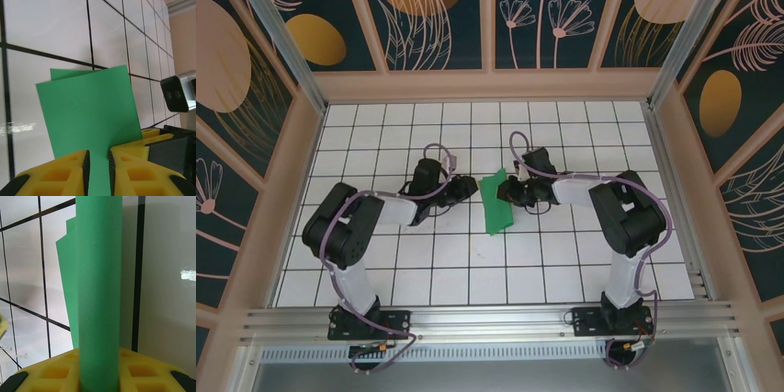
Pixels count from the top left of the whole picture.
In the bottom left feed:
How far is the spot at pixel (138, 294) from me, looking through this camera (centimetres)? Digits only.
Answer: 9
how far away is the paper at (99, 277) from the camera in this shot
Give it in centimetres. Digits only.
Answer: 5
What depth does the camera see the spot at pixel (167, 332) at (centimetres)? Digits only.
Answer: 8
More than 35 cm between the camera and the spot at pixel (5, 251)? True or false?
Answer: false
